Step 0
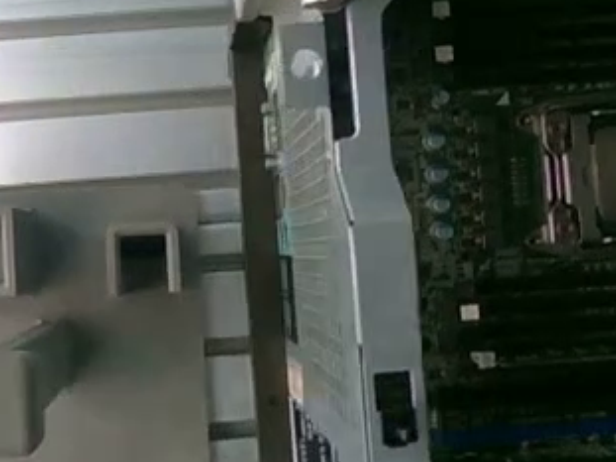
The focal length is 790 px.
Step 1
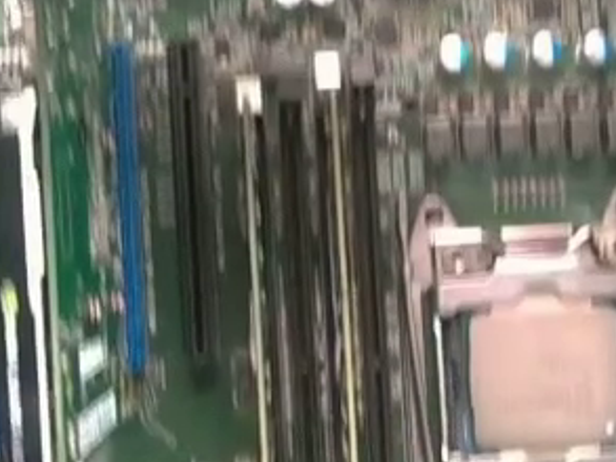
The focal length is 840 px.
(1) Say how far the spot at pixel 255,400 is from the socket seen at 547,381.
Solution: about 0.082 m
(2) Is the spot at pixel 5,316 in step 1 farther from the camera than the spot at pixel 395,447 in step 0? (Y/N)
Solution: N
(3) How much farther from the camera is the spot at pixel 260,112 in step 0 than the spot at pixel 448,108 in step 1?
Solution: 0.117 m
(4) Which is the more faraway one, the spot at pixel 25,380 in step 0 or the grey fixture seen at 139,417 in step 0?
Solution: the grey fixture seen at 139,417 in step 0
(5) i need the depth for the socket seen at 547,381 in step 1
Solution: about 0.232 m
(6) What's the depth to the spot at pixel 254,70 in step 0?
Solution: about 0.358 m
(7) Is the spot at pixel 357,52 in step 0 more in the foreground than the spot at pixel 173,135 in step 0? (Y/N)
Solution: Y
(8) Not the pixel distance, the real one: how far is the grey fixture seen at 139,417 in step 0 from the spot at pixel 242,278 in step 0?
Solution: about 0.081 m
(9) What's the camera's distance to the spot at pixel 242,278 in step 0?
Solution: about 0.375 m
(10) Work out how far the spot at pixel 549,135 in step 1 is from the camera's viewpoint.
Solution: about 0.234 m
